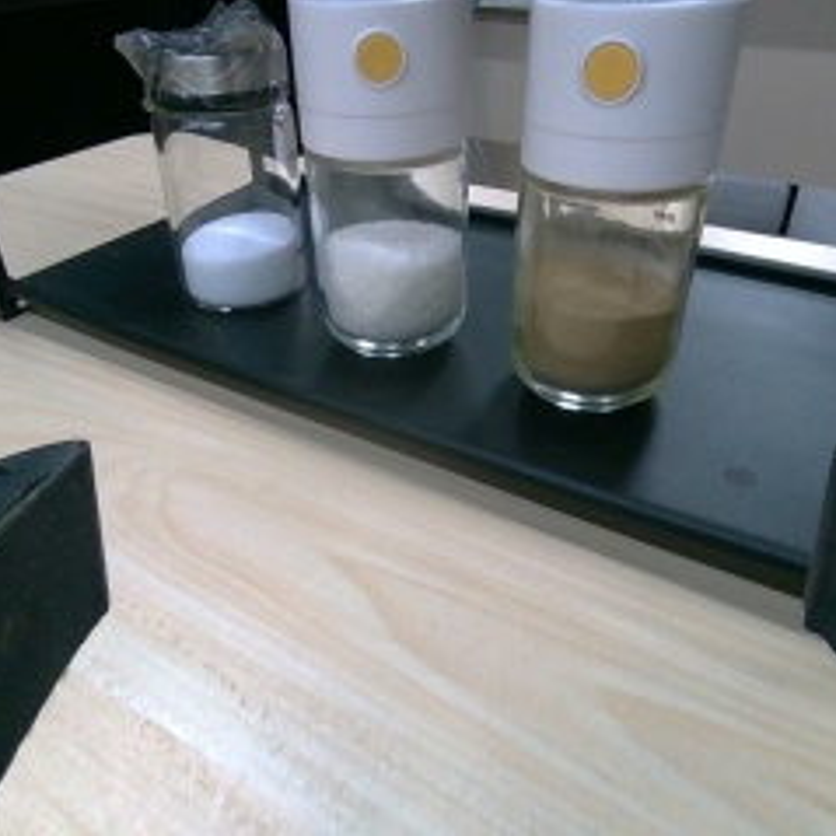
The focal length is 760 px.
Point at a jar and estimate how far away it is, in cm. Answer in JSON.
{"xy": [383, 47], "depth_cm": 23.1}
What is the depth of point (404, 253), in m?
0.274
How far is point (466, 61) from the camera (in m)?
0.252
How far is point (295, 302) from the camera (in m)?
0.352
